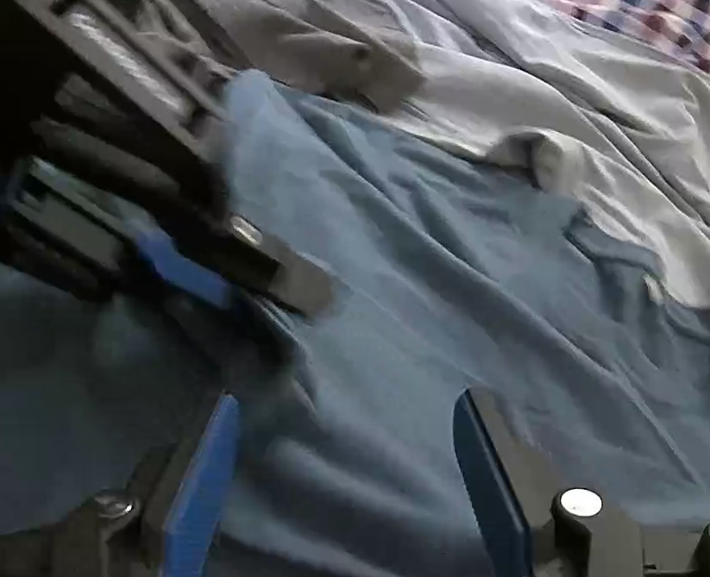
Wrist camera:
the pale grey garment at column 661, row 149 depth (from camera) (m) = 0.421
